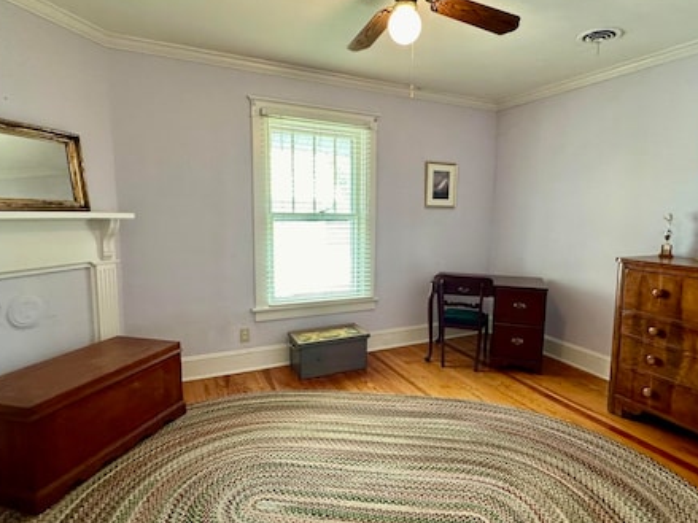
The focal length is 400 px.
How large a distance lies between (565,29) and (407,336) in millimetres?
2753

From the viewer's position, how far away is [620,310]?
7.91 ft

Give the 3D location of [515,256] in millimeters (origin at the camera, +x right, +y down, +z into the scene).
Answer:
(1687, -45, 3845)

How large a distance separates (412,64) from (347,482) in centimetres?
280

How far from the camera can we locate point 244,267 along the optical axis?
3.23 m

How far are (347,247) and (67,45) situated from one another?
226 cm

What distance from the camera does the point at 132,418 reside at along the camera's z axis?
2255mm

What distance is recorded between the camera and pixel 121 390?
7.15 feet

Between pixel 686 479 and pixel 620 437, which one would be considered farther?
pixel 620 437

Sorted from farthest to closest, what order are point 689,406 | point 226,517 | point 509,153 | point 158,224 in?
point 509,153 → point 158,224 → point 689,406 → point 226,517

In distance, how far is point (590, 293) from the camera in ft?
10.4

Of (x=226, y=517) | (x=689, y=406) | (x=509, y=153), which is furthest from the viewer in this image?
(x=509, y=153)

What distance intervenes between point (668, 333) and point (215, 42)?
3368 mm

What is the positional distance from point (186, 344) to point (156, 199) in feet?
3.55

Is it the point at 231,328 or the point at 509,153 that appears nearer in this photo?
the point at 231,328

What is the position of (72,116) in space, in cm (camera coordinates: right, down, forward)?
(-163, -87, 254)

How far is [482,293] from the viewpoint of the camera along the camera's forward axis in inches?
126

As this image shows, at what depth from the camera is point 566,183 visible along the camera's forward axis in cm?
330

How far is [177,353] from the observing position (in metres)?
2.53

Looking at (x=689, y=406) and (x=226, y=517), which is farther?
(x=689, y=406)

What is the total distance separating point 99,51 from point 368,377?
2894 mm

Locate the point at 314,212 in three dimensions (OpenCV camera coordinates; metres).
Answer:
(-0.27, -0.41, 3.39)

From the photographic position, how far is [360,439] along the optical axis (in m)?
2.30
